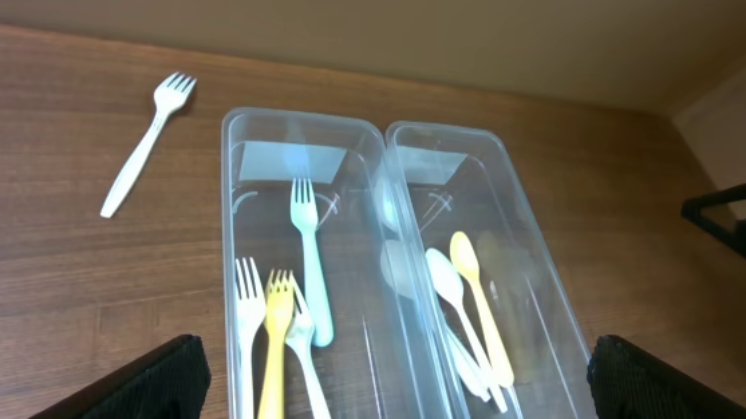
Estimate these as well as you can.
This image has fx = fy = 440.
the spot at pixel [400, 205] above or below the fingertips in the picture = above
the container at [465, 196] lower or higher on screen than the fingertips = higher
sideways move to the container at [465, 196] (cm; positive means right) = 7.1
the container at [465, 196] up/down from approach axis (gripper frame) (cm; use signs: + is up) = -13.9
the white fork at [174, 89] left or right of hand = left
